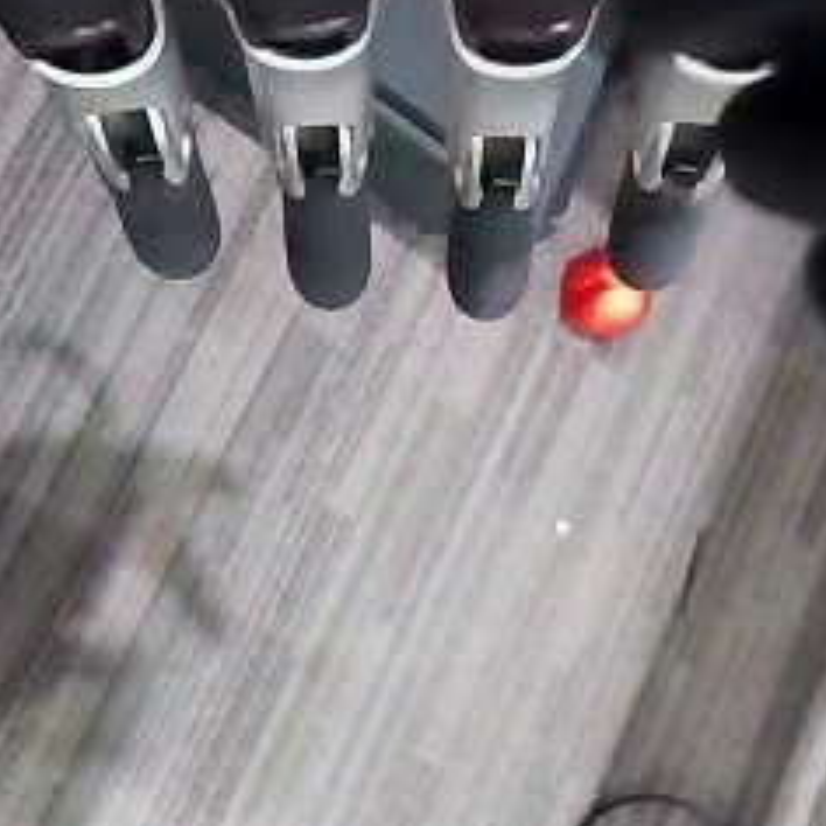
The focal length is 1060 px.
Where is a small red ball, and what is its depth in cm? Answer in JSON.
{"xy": [600, 313], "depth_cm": 72.8}
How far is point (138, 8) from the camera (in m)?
0.11
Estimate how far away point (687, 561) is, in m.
0.82
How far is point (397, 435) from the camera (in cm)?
71.9
